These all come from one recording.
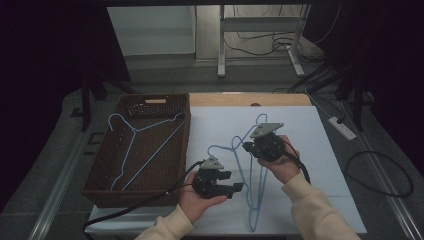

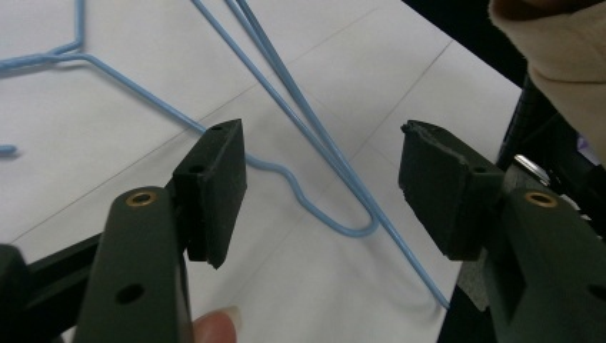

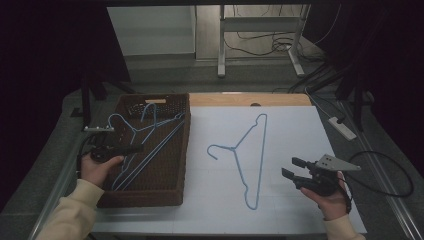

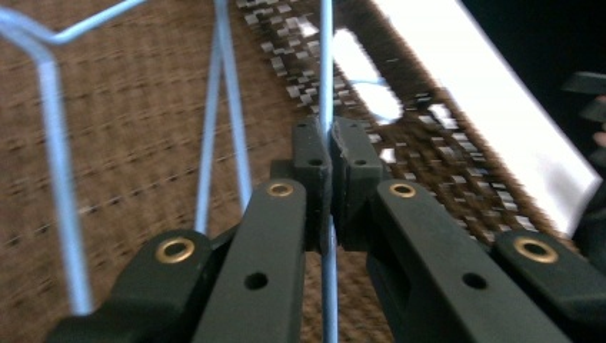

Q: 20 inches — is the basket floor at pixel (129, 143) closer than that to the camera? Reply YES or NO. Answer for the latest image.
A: YES
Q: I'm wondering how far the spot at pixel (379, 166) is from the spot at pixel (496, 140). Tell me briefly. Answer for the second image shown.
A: About 6.2 inches, straight-line.
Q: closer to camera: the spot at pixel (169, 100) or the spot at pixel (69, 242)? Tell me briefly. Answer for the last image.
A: The spot at pixel (69, 242), by the look of it.
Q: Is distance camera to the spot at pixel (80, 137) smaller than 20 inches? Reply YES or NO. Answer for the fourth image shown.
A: YES
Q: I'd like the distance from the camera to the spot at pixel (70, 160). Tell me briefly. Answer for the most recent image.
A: Its depth is about 6.8 inches.
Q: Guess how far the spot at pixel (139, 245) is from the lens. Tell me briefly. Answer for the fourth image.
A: Its depth is about 6.8 inches.
